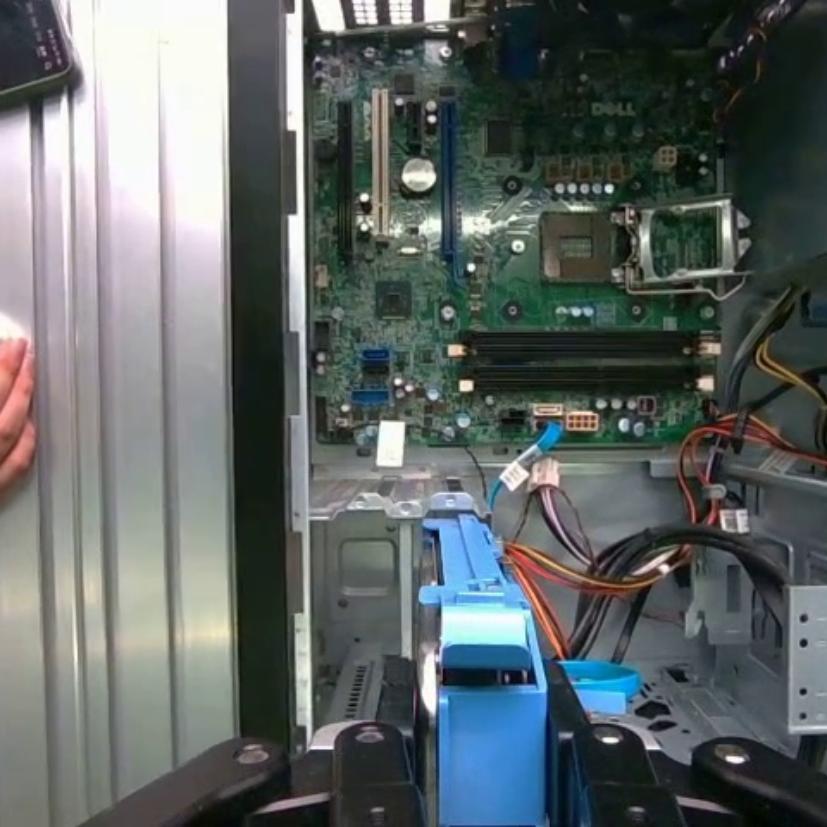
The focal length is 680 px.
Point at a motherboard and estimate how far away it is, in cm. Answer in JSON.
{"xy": [502, 205], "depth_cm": 40.8}
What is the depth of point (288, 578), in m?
0.257
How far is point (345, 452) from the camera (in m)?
0.417
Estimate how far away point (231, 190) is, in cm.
25.1
